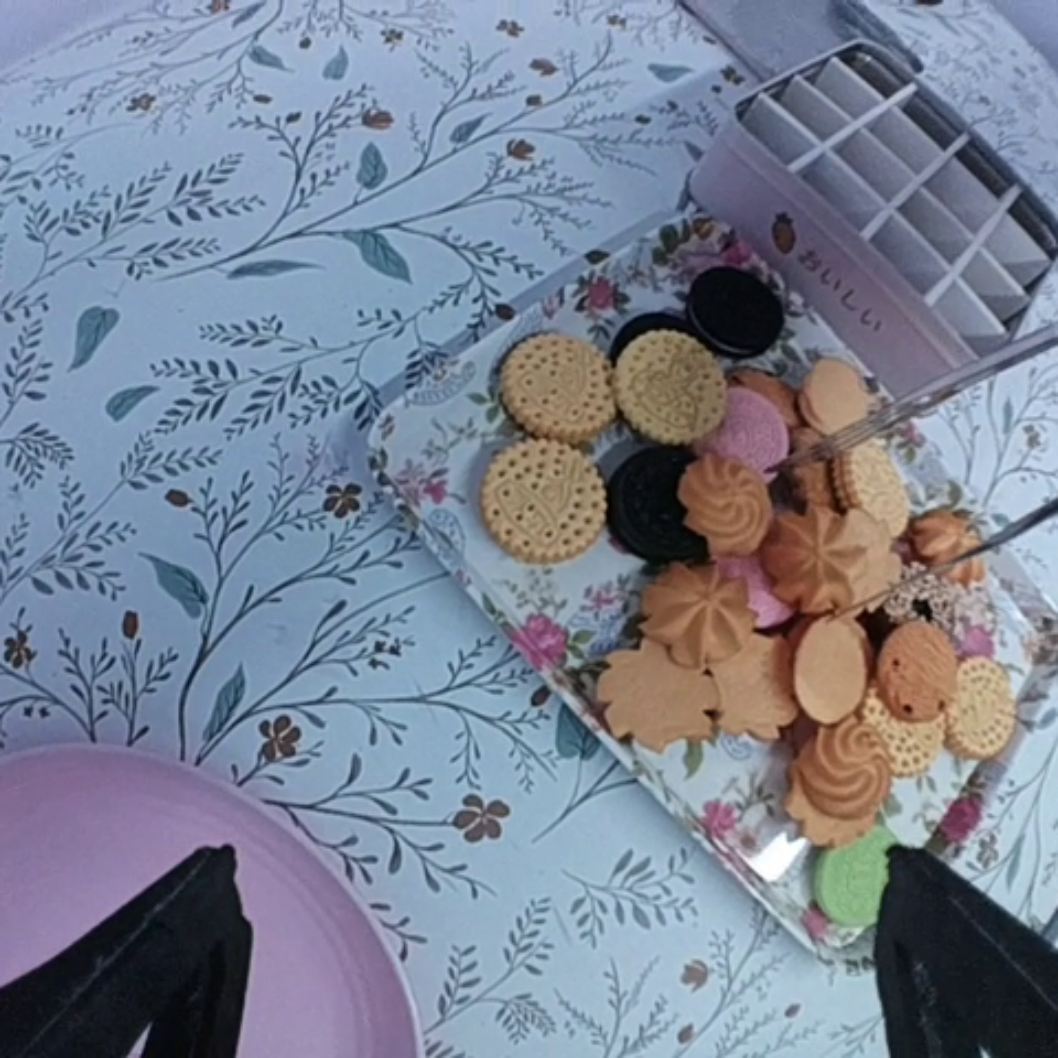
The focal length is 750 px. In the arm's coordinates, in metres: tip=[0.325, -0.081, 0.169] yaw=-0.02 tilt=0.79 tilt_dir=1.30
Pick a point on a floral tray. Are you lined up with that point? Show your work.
Floral tray: at (435, 439)
Going straight down, the gripper lands at: (446, 812)
Offset right in the picture ≈ -0.009 m
Offset up in the picture ≈ 0.138 m
Picture right, in the arm's axes = (cos(yaw), sin(yaw)) = (cos(-0.02), sin(-0.02)) = (1.000, -0.020)
Picture up, in the arm's axes = (-sin(yaw), cos(yaw)) = (0.020, 1.000)
Move = offset right * picture right + offset up * picture up = -0.009 * (1.000, -0.020) + 0.138 * (0.020, 1.000) = (-0.006, 0.138) m
Target = tip + move = (0.325, -0.081) + (-0.006, 0.138) = (0.319, 0.057) m
Distance to move = sqrt((-0.006)^2 + 0.138^2) = 0.138 m
Lined up (within 0.02 m)? 0.138 >= 0.02, so no
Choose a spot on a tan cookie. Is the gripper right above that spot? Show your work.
Tan cookie: at (543, 494)
Going straight down, the gripper lands at: (446, 812)
Offset right in the picture ≈ 0.031 m
Offset up in the picture ≈ 0.115 m
Picture right, in the arm's axes = (cos(yaw), sin(yaw)) = (cos(-0.02), sin(-0.02)) = (1.000, -0.020)
Picture up, in the arm's axes = (-sin(yaw), cos(yaw)) = (0.020, 1.000)
Move = offset right * picture right + offset up * picture up = 0.031 * (1.000, -0.020) + 0.115 * (0.020, 1.000) = (0.033, 0.114) m
Target = tip + move = (0.325, -0.081) + (0.033, 0.114) = (0.358, 0.033) m
Distance to move = sqrt(0.033^2 + 0.114^2) = 0.119 m
Lined up (within 0.02 m)? 0.119 >= 0.02, so no
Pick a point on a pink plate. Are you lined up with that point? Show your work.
Pink plate: at (51, 836)
Going straight down, the gripper lands at: (446, 812)
Offset right in the picture ≈ -0.139 m
Offset up in the picture ≈ -0.020 m
Picture right, in the arm's axes = (cos(yaw), sin(yaw)) = (cos(-0.02), sin(-0.02)) = (1.000, -0.020)
Picture up, in the arm's axes = (-sin(yaw), cos(yaw)) = (0.020, 1.000)
Move = offset right * picture right + offset up * picture up = -0.139 * (1.000, -0.020) + (-0.020) * (0.020, 1.000) = (-0.139, -0.017) m
Target = tip + move = (0.325, -0.081) + (-0.139, -0.017) = (0.186, -0.098) m
Distance to move = sqrt((-0.139)^2 + (-0.017)^2) = 0.140 m
Lined up (within 0.02 m)? 0.140 >= 0.02, so no
